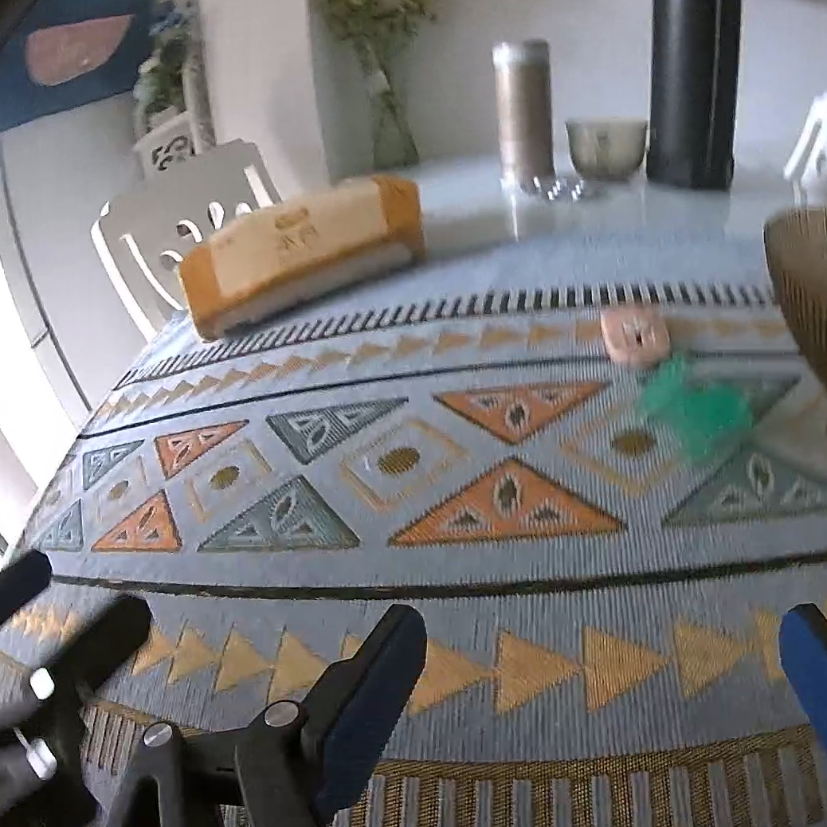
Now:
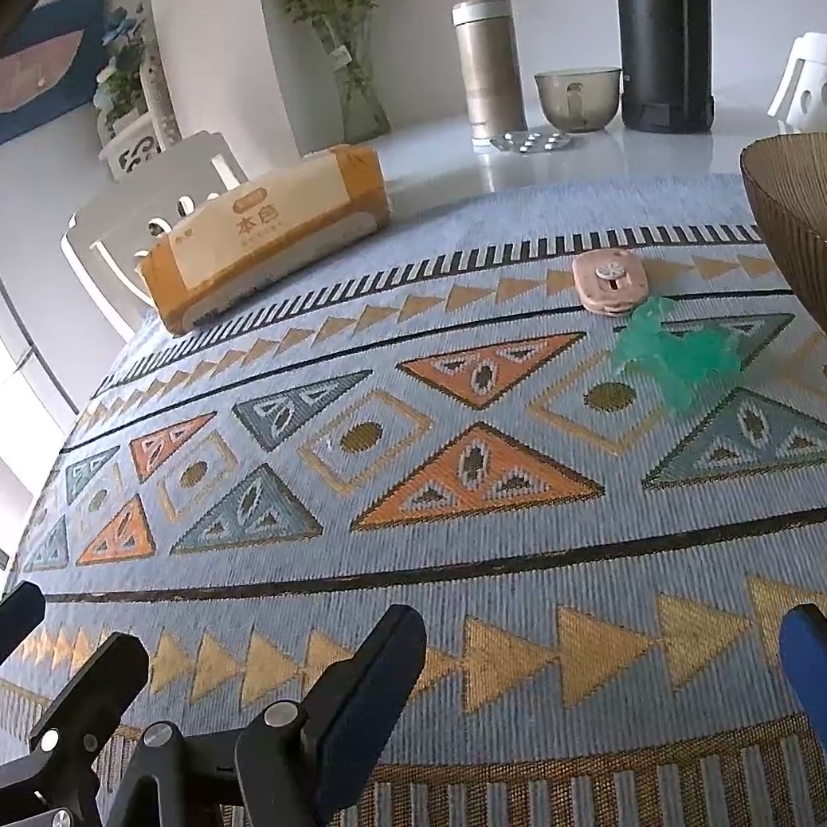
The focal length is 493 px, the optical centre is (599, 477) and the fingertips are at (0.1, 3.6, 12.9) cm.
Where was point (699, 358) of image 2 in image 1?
[715, 412]
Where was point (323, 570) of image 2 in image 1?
[358, 579]
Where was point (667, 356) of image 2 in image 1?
[686, 409]
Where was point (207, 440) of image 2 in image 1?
[239, 446]
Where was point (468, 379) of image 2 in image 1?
[502, 416]
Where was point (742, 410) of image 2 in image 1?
[751, 462]
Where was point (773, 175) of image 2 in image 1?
[791, 250]
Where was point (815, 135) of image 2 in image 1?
out of view
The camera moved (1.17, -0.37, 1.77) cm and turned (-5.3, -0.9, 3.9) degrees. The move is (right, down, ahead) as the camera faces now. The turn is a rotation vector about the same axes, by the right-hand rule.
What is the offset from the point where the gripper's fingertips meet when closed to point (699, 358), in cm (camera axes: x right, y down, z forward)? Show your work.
Same point in image 1: (715, 412)
Lens distortion: small
With the camera's turn undone = (715, 412) rotated by (5.3, 0.9, -3.9) degrees = (719, 356)
Shift in x = 719 - 699 = 20 px
Pixels from centre = 719 - 599 = 120 px
Depth = (focal length × move right - pixels from centre × move ahead) / shift = (493 × 1.17 - 120 × 1.77) / 20 = (576.81 - 212.4) / 20 = 364.41 / 20 = 18.2 cm
Right of the camera ≈ 3.9 cm
Down from the camera ≈ -4.6 cm
Offset = (right, down, depth) - fingertips = (3.9, -4.6, 18.2) - (0.1, 3.6, 12.9) = (3.8, -8.2, 5.3) cm
Between the fingers? no
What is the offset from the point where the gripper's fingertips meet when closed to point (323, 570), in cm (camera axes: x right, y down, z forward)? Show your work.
Same point in image 1: (358, 579)
Lens distortion: too large to triangulate
Depth by eye ≈ 14.2 cm
Right of the camera ≈ -9.1 cm
Down from the camera ≈ 3.0 cm
Offset = (right, down, depth) - fingertips = (-9.1, 3.0, 14.2) - (0.1, 3.6, 12.9) = (-9.2, -0.6, 1.3) cm
Between the fingers? no
